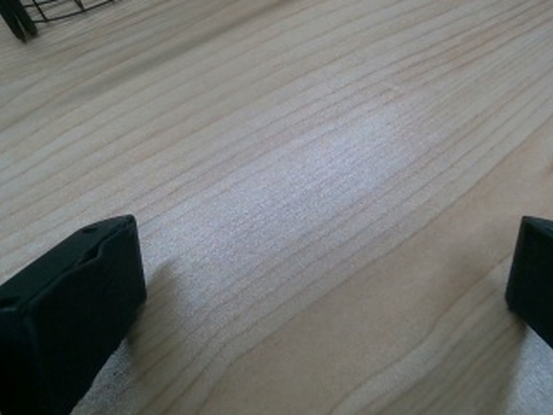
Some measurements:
table pixel ... (336, 156)
